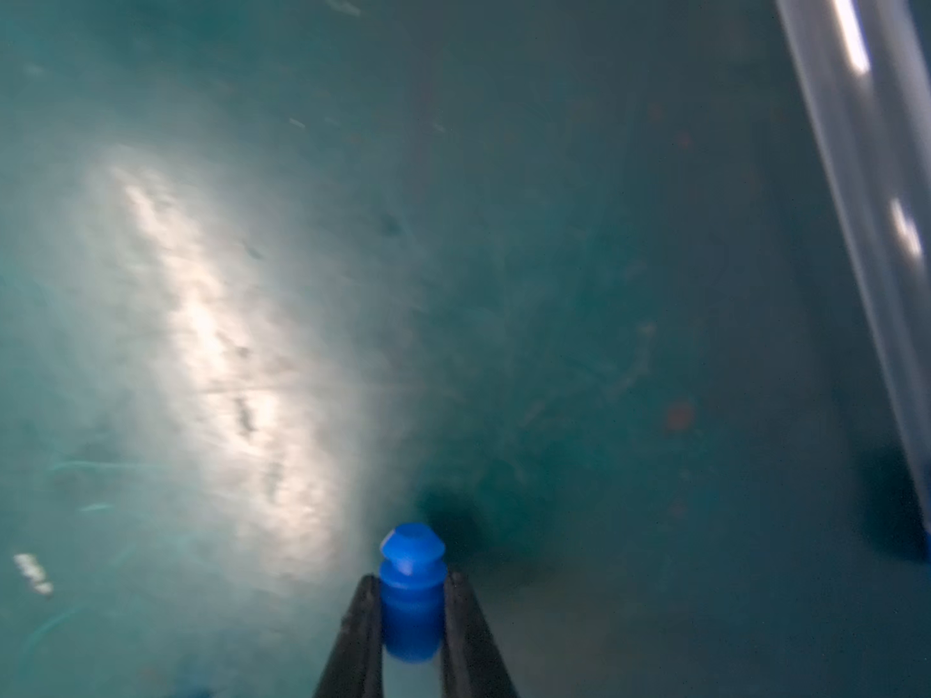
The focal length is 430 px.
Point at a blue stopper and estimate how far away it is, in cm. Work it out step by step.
Pixel: (412, 568)
Endpoints: (381, 592), (443, 592)
Span in the image = 443 - 381 = 62 px
True span ~ 1.3 cm
Distance from the camera = focal length * true span / span in the image = 430 * 1.3 / 62 = 9.0 cm
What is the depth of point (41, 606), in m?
0.113
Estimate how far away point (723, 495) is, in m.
0.095
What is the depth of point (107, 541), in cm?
10.9
